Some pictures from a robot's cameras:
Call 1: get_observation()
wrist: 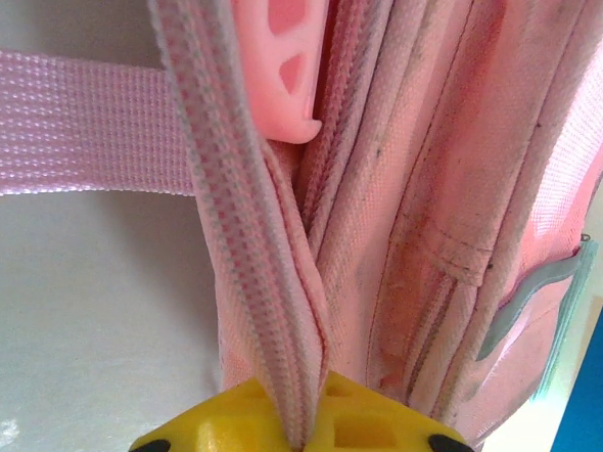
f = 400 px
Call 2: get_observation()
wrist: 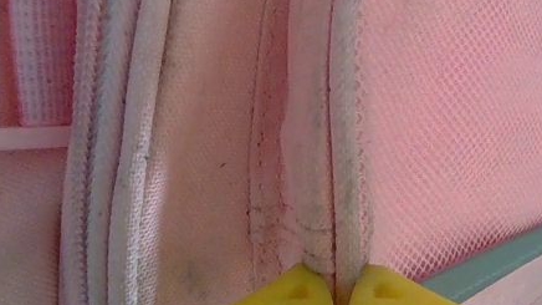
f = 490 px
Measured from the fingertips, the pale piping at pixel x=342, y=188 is 0.9 inches away.
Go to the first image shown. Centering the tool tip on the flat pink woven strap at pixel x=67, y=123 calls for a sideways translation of 1.9 inches to the left.
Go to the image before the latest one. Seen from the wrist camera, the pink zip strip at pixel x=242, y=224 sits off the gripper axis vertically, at 1.8 inches up.
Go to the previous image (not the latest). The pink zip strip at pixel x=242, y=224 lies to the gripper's left.
